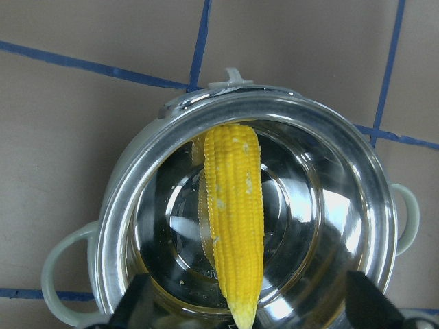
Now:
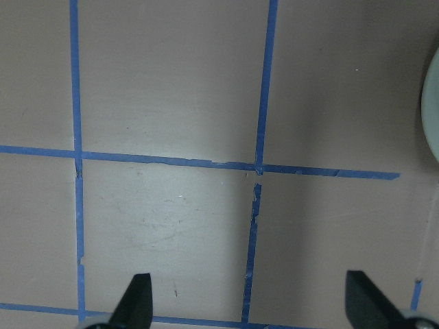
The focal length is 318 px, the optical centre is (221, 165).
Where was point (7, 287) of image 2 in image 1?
out of view
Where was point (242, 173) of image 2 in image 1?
out of view
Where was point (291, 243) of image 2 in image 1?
out of view
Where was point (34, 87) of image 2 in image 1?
out of view
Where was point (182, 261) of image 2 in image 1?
out of view
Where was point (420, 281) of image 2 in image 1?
out of view
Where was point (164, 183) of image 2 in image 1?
out of view
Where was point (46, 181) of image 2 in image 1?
out of view
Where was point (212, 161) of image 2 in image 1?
out of view
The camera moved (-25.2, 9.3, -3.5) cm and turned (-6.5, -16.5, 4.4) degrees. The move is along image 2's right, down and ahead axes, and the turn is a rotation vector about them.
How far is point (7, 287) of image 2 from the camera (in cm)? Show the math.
Match in image 1: out of view, so can't triangulate
Depth ≈ 46.7 cm
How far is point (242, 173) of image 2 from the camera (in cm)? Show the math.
Match in image 1: out of view, so can't triangulate
Depth ≈ 42.2 cm
